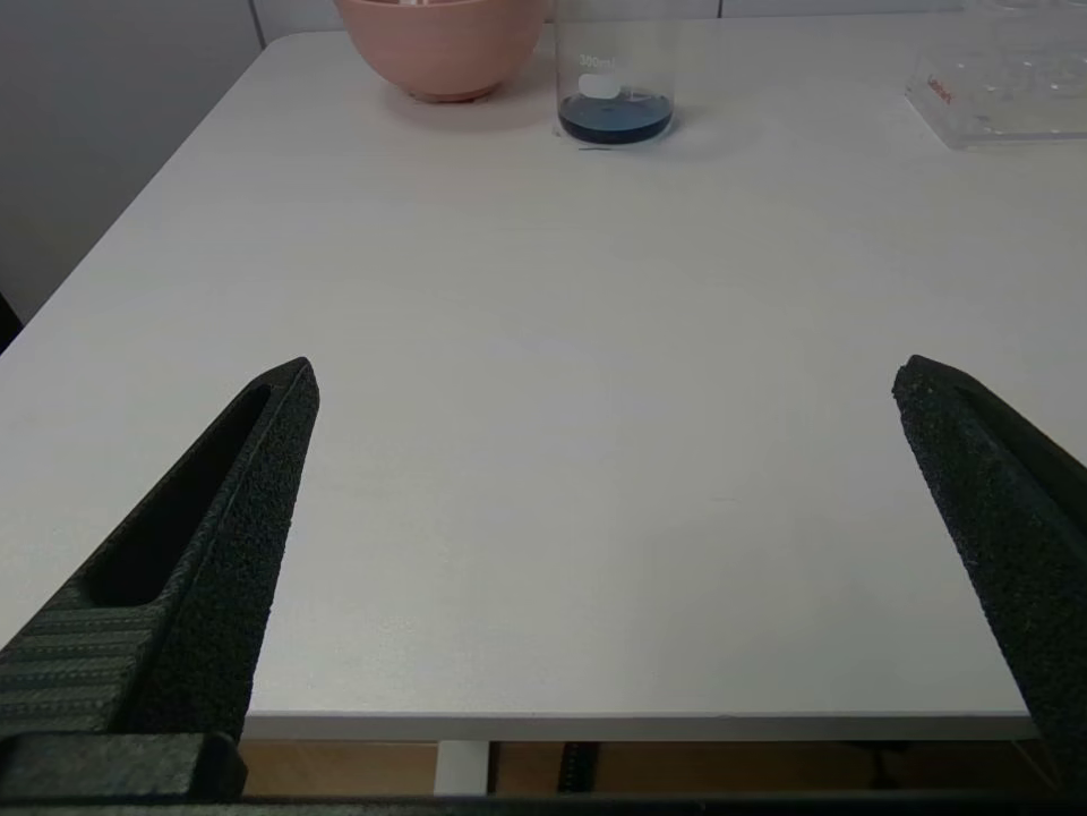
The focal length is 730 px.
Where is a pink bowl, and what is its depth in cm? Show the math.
Pixel: (452, 47)
Endpoints: (358, 51), (532, 51)
Size in pixels = 532 - 358 = 174 px
Actual size ≈ 11.5 cm
Depth = focal length * actual size / size in pixels = 730 * 11.5 / 174 = 48.2 cm
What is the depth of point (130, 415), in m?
0.30
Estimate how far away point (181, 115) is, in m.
0.71
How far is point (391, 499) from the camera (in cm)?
26.7
